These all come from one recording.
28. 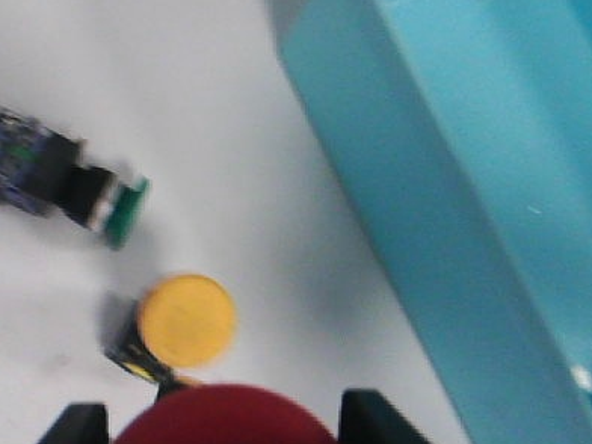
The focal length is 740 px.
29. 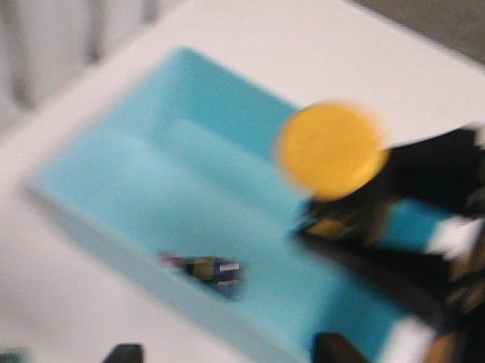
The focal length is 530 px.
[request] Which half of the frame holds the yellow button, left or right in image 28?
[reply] left
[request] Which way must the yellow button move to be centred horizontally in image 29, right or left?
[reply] left
